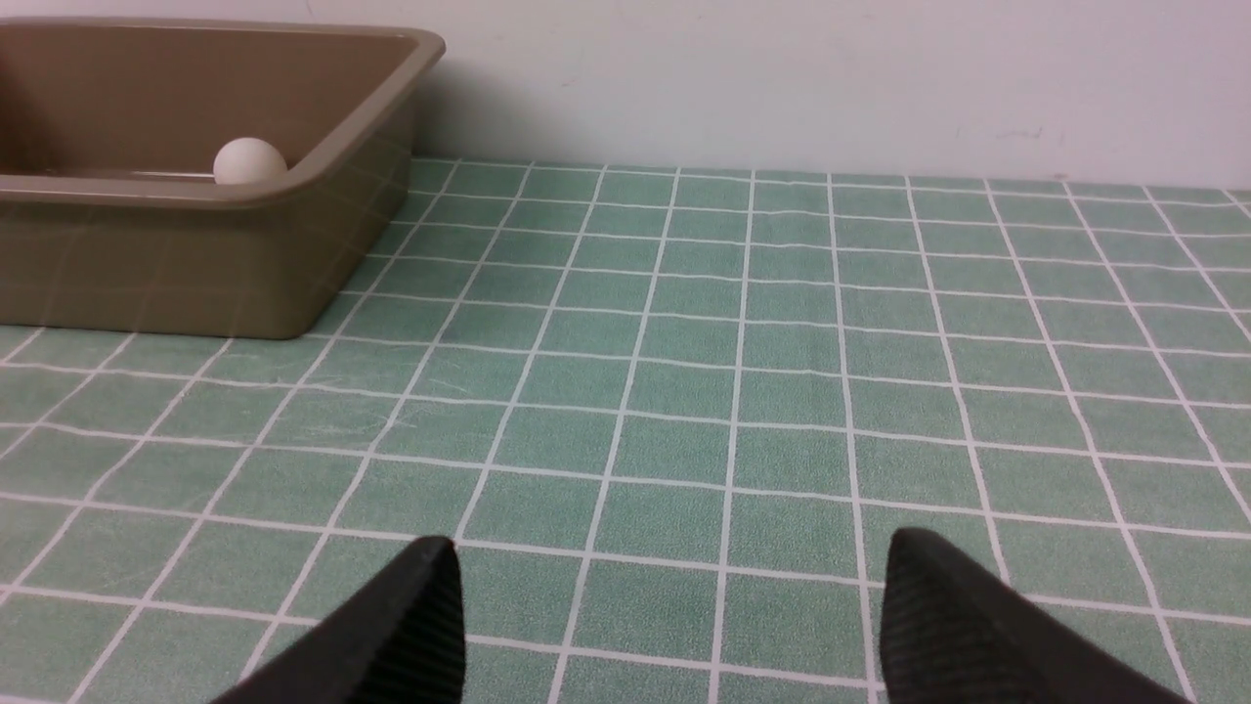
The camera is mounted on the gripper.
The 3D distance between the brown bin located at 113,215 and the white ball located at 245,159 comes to 14.7 cm.
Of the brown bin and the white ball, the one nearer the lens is the brown bin.
